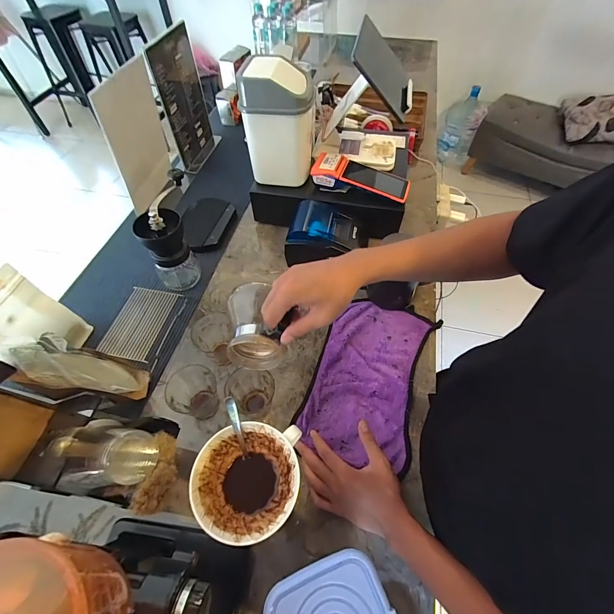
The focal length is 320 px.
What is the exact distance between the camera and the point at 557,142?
2.062 meters

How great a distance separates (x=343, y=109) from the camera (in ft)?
2.415

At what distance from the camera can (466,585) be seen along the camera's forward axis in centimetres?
34.9

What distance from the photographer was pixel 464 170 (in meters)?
2.441

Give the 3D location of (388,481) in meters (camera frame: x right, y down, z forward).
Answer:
(0.112, 0.242, 0.447)

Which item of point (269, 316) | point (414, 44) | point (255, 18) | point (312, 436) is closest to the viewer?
point (269, 316)

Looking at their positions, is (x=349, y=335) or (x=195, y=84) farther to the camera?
(x=195, y=84)

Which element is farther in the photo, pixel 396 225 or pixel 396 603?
pixel 396 225

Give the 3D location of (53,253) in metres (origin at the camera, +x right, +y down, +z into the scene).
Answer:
(-1.594, -0.335, 2.032)

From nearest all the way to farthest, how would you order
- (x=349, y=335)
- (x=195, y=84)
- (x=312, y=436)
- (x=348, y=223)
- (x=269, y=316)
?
(x=269, y=316), (x=312, y=436), (x=349, y=335), (x=348, y=223), (x=195, y=84)

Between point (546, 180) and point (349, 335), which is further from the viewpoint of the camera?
point (546, 180)

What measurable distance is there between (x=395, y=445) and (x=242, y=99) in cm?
67.3

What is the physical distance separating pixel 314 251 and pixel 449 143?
2380 mm

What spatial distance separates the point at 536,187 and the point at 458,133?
69.1 cm

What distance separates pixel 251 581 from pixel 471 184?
9.023 ft

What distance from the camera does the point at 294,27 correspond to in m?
1.219

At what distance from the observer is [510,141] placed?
213.8cm

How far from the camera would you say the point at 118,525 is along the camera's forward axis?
445mm

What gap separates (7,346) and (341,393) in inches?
19.96

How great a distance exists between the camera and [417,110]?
109.7 centimetres

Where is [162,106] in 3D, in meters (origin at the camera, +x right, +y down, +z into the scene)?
(-0.367, -0.509, 0.820)

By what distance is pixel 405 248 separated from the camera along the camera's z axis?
1.292 feet

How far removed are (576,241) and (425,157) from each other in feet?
2.714
